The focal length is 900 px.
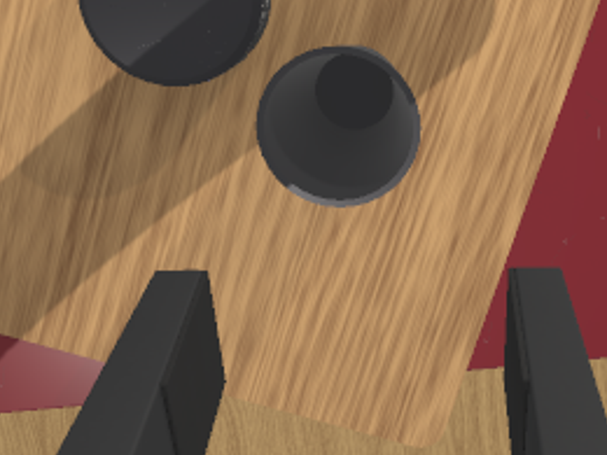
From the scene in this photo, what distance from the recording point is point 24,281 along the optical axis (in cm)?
51.1

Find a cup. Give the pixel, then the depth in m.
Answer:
(339, 127), 0.462 m

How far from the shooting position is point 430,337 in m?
0.495

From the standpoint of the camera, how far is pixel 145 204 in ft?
1.611

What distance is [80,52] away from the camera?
1.546 feet

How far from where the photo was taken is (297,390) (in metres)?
0.513

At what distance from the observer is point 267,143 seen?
0.366 metres
